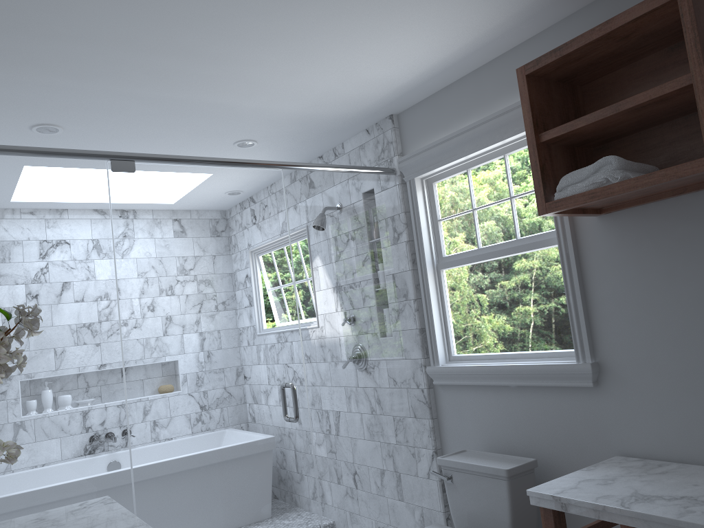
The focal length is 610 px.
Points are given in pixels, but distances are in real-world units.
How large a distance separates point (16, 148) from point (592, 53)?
7.13 ft

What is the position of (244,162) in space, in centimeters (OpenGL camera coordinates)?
(-51, 48, -290)

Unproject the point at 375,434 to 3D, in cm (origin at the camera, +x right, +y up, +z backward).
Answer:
(22, -160, -572)

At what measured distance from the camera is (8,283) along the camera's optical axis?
21.2 feet

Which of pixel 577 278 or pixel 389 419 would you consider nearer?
pixel 577 278

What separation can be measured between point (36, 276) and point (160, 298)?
51.6 inches

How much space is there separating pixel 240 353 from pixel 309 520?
2.11 m

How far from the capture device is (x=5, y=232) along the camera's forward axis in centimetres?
676

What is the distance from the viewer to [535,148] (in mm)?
2237

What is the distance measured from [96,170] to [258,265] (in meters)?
2.27

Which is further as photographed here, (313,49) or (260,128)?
(260,128)

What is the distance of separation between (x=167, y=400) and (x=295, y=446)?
1.42m

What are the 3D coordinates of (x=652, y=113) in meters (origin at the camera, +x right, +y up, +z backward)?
(1.00, 0.51, -2.04)

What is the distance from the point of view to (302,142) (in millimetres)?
3758

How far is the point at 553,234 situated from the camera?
2700 millimetres

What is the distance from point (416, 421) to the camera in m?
5.79

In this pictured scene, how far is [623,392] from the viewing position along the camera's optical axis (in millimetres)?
2377

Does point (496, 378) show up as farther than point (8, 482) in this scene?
No

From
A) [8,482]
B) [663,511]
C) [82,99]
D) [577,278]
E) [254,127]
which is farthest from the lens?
[8,482]

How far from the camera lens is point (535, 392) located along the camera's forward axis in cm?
273

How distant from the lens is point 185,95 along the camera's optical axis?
2.84m

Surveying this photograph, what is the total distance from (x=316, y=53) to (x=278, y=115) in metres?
0.71

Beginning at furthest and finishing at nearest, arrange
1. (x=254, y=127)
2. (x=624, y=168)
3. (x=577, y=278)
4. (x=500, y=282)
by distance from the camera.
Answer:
(x=500, y=282) > (x=254, y=127) > (x=577, y=278) > (x=624, y=168)
